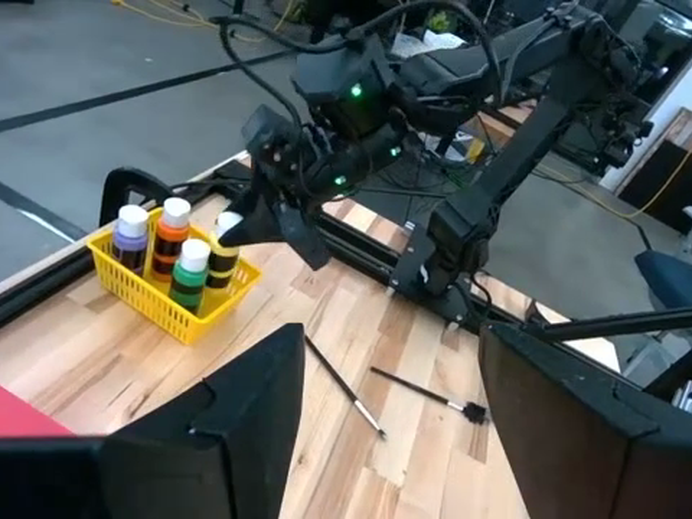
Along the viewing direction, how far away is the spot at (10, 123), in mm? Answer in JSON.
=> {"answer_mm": 2078}
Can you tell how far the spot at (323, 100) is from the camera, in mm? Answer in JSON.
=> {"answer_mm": 382}
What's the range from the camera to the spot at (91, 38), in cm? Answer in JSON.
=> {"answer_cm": 307.0}
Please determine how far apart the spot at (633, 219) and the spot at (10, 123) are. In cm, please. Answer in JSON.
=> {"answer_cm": 486.1}
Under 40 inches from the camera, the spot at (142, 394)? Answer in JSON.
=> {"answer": true}
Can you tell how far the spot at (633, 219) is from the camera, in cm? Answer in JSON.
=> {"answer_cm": 441.5}
